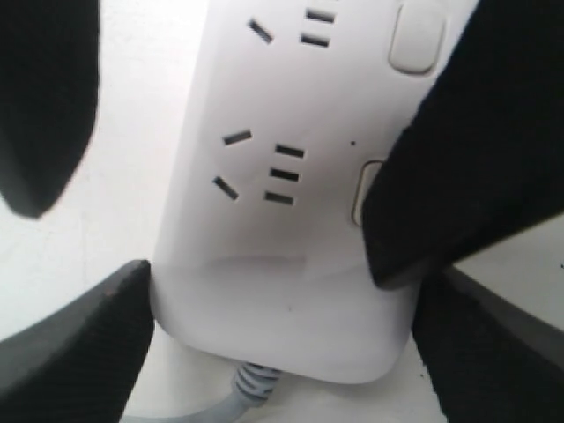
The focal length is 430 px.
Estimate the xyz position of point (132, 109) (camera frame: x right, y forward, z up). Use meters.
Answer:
(-0.050, 0.148, 0.028)

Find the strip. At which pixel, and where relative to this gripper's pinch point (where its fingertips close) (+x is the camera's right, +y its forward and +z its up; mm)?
(264, 219), offset (-6, -13, 25)

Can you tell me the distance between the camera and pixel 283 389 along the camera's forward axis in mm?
142

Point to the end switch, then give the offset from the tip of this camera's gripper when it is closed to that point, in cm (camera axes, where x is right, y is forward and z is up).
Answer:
(362, 189), offset (1.9, -1.3, 3.2)

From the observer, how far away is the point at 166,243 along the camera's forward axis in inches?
4.25

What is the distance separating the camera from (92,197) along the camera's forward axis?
0.148 m

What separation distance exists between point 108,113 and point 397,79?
0.315 feet

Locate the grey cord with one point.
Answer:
(241, 389)

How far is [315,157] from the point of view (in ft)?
0.351

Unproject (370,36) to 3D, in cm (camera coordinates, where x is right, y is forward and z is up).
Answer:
(2.2, 10.9, 3.9)

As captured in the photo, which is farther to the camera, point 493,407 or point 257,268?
point 257,268

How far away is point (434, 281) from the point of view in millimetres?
105

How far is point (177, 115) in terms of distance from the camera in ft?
0.483

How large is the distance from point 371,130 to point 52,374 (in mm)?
82

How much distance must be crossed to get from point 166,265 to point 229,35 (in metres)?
0.059

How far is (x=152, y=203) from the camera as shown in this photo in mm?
147

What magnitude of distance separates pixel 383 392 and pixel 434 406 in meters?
0.017

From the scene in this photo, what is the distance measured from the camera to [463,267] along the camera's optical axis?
14.2 cm

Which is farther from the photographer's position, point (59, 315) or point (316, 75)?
point (316, 75)

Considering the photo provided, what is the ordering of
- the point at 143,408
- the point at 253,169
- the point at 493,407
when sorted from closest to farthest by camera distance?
the point at 493,407 < the point at 253,169 < the point at 143,408
